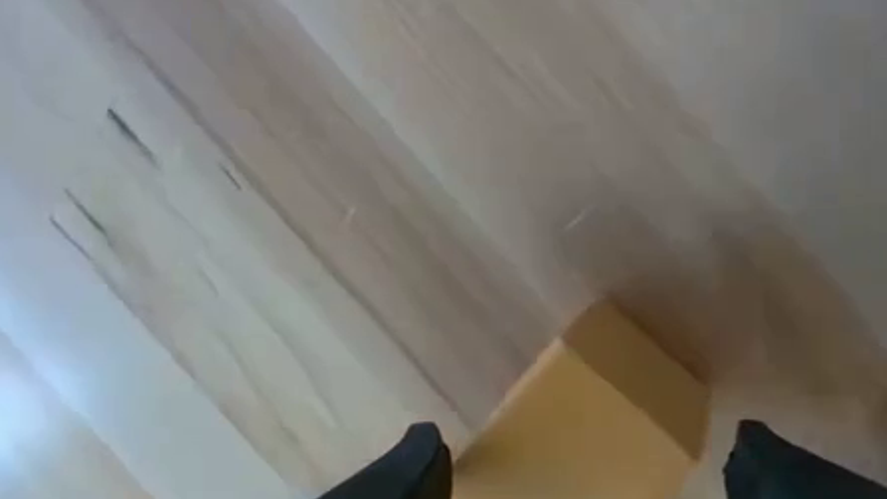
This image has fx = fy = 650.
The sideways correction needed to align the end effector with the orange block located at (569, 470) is 3 millimeters to the left.
